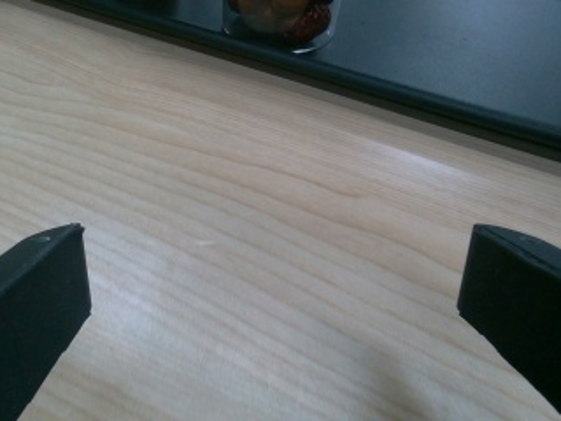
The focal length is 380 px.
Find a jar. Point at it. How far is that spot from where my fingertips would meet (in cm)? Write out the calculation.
Where the fingertips would meet: pixel (271, 232), depth: about 11.2 cm
Jar: pixel (290, 23), depth: about 19.6 cm
Ahead = object depth - fingertip depth = 19.6 - 11.2 = 8.4 cm
Right of the fingertips: about 1.6 cm
Down from the fingertips: about -10.3 cm
Distance = sqrt(ahead^2 + right^2 + down^2) = sqrt(8.4^2 + 1.6^2 + (-10.3)^2) = 13.4 cm
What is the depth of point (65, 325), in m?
0.078
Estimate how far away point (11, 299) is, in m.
0.062
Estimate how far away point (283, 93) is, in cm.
19.5
